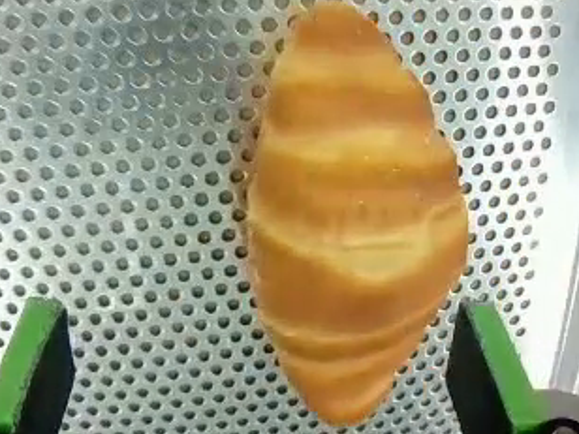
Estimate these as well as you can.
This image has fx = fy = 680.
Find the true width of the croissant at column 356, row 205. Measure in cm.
6.4 centimetres.

